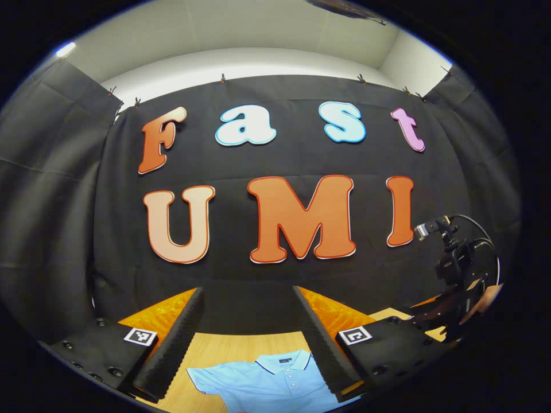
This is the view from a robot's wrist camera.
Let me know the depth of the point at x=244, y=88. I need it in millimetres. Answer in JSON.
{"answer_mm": 644}
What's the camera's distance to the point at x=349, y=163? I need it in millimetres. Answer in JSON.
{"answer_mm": 603}
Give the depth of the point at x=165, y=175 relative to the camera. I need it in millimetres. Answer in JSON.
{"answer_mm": 609}
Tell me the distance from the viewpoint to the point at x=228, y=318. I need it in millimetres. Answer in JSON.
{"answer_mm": 559}
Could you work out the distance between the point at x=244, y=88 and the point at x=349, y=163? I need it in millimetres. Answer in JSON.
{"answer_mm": 567}
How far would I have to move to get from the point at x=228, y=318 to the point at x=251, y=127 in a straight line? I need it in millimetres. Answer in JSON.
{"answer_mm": 822}
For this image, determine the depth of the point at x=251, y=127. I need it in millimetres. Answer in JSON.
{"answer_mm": 617}
